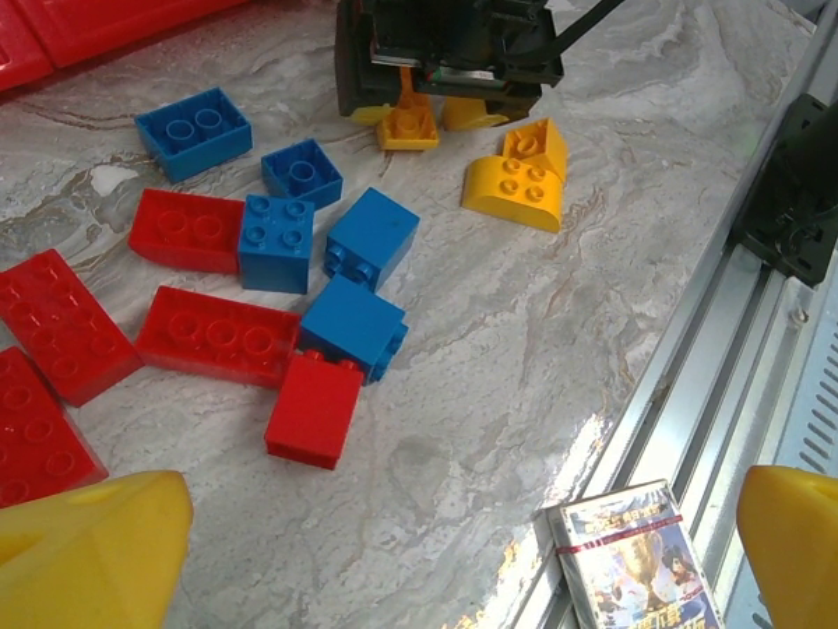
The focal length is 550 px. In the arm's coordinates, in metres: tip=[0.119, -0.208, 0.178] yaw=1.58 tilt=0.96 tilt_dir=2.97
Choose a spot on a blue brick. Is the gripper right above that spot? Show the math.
Blue brick: pixel (200, 132)
Spot straight below the gripper: (365, 553)
Error right in the image ≈ -0.106 m
Error up in the image ≈ 0.200 m
Image right, in the arm's axes = (cos(yaw), sin(yaw)) = (cos(1.58), sin(1.58)) = (-0.009, 1.000)
Image up, in the arm's axes = (-sin(yaw), cos(yaw)) = (-1.000, -0.009)
Move = error right × image right + error up × image up = -0.106 × (-0.009, 1.000) + 0.200 × (-1.000, -0.009) = (-0.199, -0.108) m
Target = tip + move = (0.119, -0.208) + (-0.199, -0.108) = (-0.080, -0.316) m
Length of the move = √((-0.199)² + (-0.108)²) = 0.226 m
Lined up (within 0.02 m)? 0.226 ≥ 0.02, so no
